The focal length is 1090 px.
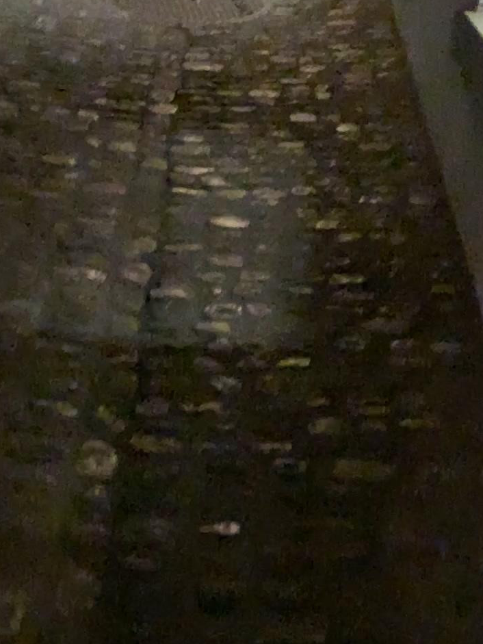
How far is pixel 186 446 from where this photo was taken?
2.07 metres

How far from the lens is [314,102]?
3.83 meters

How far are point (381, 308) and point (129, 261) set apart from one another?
0.64 metres

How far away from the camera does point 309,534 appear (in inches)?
73.1

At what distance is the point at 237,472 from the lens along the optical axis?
2006mm

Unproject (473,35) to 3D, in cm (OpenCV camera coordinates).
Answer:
(58, -71, 280)

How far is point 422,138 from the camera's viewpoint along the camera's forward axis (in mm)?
3530

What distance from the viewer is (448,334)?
2.45 m

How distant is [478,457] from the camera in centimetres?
205

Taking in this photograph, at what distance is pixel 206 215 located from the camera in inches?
117

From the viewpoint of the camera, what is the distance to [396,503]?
193 cm

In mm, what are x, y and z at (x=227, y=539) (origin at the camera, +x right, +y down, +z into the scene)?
(-24, 372, 1841)

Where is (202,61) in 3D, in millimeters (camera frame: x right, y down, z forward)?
(-150, -976, 4203)
